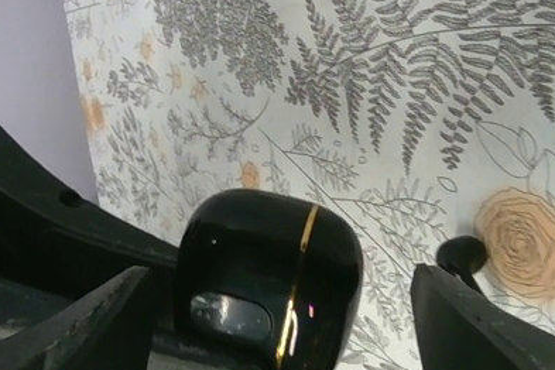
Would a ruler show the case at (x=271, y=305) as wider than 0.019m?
Yes
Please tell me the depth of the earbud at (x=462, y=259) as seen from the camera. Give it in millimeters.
Approximately 216mm
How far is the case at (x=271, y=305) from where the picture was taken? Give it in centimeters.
Approximately 14.1cm
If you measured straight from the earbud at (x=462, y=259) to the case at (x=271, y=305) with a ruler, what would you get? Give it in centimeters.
Approximately 10.0cm
